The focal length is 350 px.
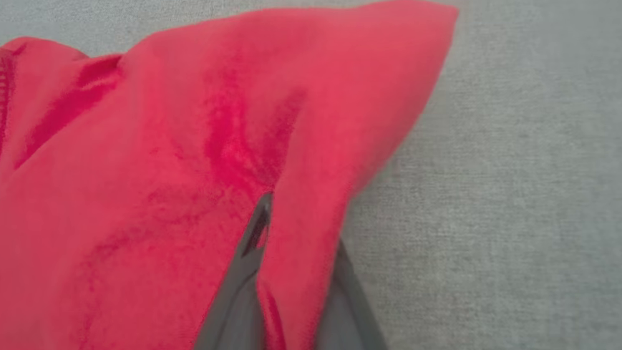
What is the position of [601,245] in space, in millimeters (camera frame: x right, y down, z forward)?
(85, 21, 108)

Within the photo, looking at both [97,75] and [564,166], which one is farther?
[97,75]

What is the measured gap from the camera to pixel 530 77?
0.446ft

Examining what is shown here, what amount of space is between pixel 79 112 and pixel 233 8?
96 mm

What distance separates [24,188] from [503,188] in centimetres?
18.0

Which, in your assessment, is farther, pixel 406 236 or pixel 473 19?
pixel 473 19

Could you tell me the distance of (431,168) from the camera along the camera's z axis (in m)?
0.128

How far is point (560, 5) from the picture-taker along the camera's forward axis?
0.149m

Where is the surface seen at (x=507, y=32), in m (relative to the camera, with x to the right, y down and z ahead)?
(0.080, -0.058, 0.147)

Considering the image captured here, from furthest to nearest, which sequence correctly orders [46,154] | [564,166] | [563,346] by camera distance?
1. [46,154]
2. [564,166]
3. [563,346]

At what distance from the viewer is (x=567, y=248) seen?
0.358 ft

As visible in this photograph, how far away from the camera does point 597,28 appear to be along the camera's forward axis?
5.52 inches

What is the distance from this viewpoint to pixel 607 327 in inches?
3.90

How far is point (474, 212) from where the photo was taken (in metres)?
0.118

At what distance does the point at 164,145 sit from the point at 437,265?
4.00 inches

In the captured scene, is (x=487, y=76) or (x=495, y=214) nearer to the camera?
(x=495, y=214)

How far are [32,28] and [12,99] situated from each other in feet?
0.353

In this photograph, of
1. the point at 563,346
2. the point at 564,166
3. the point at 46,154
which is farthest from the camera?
the point at 46,154

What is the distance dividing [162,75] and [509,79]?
13.3 centimetres

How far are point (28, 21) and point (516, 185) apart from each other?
313 mm

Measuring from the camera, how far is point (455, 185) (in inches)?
4.86

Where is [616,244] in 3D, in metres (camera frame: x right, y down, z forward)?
(0.089, 0.020, 0.107)

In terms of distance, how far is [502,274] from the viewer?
4.31 inches
